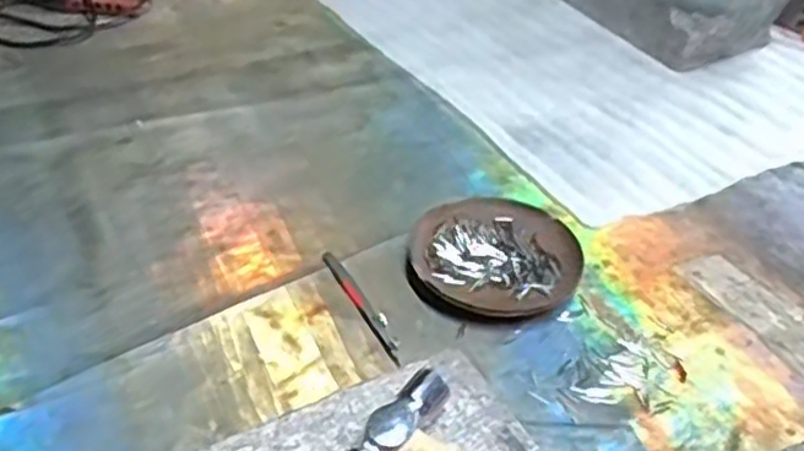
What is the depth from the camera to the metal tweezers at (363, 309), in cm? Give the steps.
Opposite edges: (323, 253), (400, 364)
Physical size across the line of sight: about 8.6 cm
Apparent size = sqrt((400 - 323)^2 + (364 - 253)^2) = 135 px
Focal length: about 780 px
Depth = focal length * physical size / apparent size = 780 * 8.6 / 135 = 49.7 cm
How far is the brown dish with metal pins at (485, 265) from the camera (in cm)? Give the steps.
Opposite edges: (407, 257), (584, 258)
Physical size across the line of sight: about 12.0 cm
Apparent size = sqrt((584 - 407)^2 + (258 - 257)^2) = 177 px
Depth = focal length * physical size / apparent size = 780 * 12.0 / 177 = 52.9 cm
